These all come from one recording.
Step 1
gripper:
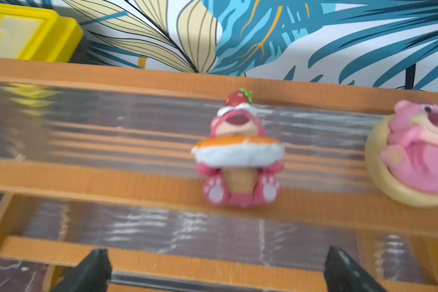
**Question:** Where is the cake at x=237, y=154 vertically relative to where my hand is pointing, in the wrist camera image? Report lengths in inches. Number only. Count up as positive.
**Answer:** 0.5

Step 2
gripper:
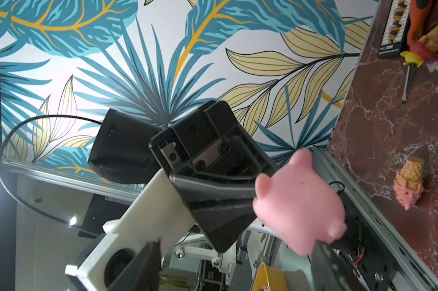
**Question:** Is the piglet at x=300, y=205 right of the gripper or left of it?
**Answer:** right

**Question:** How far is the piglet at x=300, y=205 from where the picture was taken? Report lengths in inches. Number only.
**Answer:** 4.1

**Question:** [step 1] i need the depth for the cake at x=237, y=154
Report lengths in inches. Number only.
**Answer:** 5.2

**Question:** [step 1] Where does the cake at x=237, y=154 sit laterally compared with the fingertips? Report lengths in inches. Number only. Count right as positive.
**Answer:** 0.4

